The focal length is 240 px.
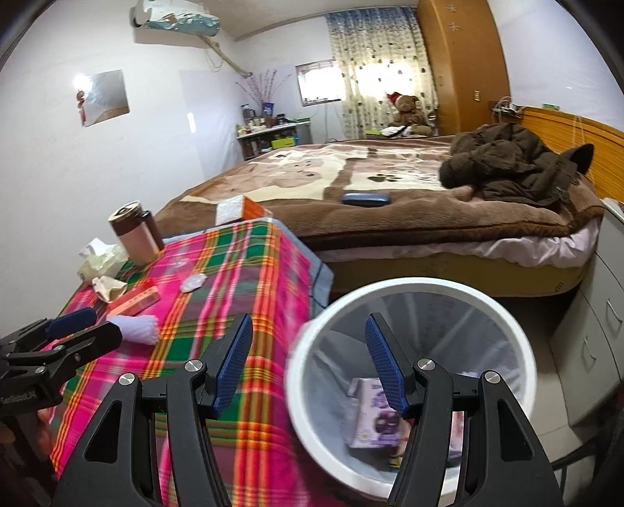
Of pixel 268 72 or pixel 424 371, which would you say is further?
pixel 268 72

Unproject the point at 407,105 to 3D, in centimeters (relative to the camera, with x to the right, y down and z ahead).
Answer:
(101.7, -154.2, 189.6)

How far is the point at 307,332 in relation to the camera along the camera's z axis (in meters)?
0.237

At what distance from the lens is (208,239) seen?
1.565 feet

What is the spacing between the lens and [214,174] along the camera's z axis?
2.051 metres

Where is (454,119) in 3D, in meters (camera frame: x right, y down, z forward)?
(1.206, -1.141, 1.435)

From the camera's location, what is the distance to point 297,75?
212.7 cm

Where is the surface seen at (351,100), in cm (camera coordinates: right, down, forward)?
(48.2, -167.5, 210.8)

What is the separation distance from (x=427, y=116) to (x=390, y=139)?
857 millimetres

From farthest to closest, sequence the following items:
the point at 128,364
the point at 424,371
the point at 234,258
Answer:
the point at 234,258
the point at 128,364
the point at 424,371

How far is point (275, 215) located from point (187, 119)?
1.722 meters

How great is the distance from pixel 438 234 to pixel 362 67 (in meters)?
2.379

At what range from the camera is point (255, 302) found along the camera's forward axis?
0.964ft

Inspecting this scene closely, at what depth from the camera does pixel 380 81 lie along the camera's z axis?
1.906 metres

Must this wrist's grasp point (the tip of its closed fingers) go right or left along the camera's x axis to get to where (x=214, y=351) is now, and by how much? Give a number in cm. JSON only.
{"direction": "left", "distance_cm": 3.7}

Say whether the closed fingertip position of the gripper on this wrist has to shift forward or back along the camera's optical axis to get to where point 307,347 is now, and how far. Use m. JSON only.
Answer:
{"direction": "forward", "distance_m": 0.093}

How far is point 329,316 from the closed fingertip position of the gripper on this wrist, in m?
0.125

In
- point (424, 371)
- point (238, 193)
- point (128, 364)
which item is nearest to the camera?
point (424, 371)

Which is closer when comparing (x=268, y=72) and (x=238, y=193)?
(x=238, y=193)

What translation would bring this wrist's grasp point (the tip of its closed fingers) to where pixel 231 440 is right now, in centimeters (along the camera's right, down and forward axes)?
(-6.2, 11.3, 2.1)

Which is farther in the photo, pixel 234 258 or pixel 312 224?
pixel 312 224

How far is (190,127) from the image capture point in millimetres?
1677

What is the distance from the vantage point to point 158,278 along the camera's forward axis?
39.4cm

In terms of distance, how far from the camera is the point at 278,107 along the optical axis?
2.391 m

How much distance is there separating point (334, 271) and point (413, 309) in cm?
34.5

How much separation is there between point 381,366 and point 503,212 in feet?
2.022

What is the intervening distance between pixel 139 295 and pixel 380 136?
2.314m
